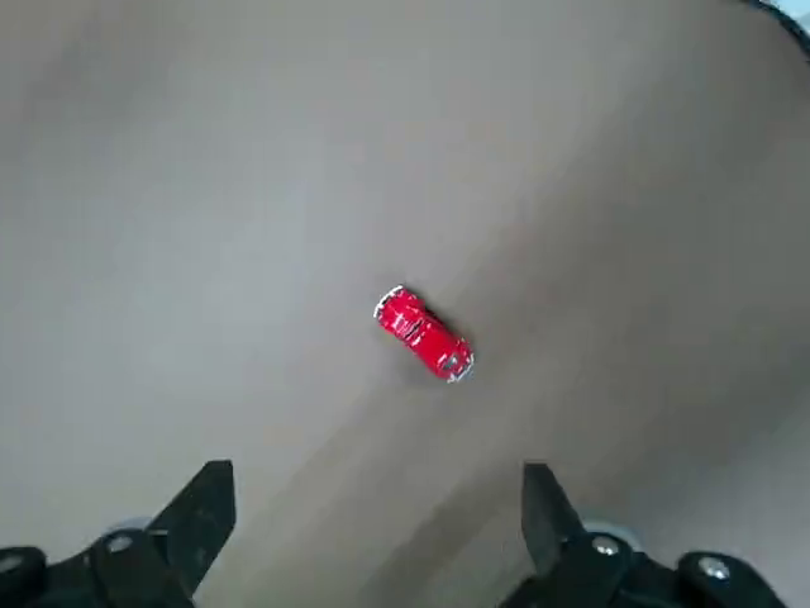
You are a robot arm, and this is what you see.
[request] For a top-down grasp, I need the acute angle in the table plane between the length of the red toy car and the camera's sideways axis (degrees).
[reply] 43°
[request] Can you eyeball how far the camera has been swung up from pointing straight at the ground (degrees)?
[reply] 9°
